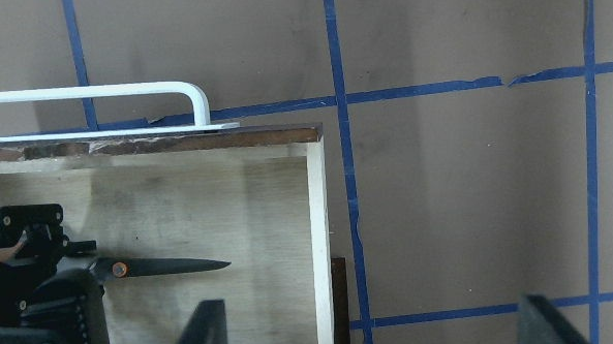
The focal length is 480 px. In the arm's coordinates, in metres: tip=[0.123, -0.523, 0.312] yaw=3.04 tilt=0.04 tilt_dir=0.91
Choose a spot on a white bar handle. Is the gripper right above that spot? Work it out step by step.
White bar handle: at (157, 87)
Spot straight below the gripper: (352, 150)
Gap right in the image: about -0.130 m
Gap up in the image: about 0.070 m
Image right, in the arm's axes = (cos(yaw), sin(yaw)) = (cos(3.04), sin(3.04)) = (-0.995, 0.101)
Image up, in the arm's axes = (-sin(yaw), cos(yaw)) = (-0.101, -0.995)
Move = gap right * image right + gap up * image up = -0.130 * (-0.995, 0.101) + 0.070 * (-0.101, -0.995) = (0.122, -0.083) m
Target = tip + move = (0.123, -0.523) + (0.122, -0.083) = (0.245, -0.606) m
Distance to move = sqrt(0.122^2 + (-0.083)^2) = 0.148 m
Lined up (within 0.02 m)? 0.148 >= 0.02, so no
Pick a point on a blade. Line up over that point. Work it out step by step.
Blade: at (106, 268)
Spot straight below the gripper: (352, 150)
Gap right in the image: about -0.184 m
Gap up in the image: about -0.064 m
Image right, in the arm's axes = (cos(yaw), sin(yaw)) = (cos(3.04), sin(3.04)) = (-0.995, 0.101)
Image up, in the arm's axes = (-sin(yaw), cos(yaw)) = (-0.101, -0.995)
Move = gap right * image right + gap up * image up = -0.184 * (-0.995, 0.101) + (-0.064) * (-0.101, -0.995) = (0.190, 0.045) m
Target = tip + move = (0.123, -0.523) + (0.190, 0.045) = (0.313, -0.478) m
Distance to move = sqrt(0.190^2 + 0.045^2) = 0.195 m
Lined up before the move (within 0.02 m)? 0.195 >= 0.02, so no
